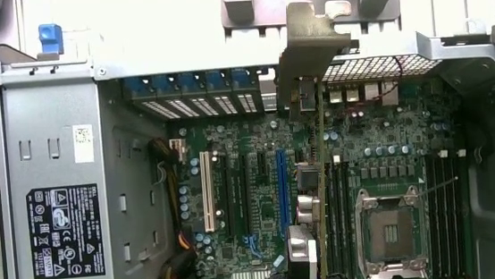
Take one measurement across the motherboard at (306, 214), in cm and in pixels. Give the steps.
Physical span ≈ 31.8 cm
Edge pixels: (183, 225), (468, 202)
Apparent span = √((468 − 183)² + (225 − 202)²) = 286 px
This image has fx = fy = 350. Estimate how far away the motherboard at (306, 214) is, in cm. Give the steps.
Depth = focal length × physical span / apparent span = 350 × 31.8 / 286 = 38.9 cm
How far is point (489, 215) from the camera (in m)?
0.364
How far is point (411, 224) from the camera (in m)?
0.392
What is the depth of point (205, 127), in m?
0.391
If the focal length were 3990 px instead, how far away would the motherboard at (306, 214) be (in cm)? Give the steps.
Depth = focal length × physical span / apparent span = 3990 × 31.8 / 286 = 443.6 cm
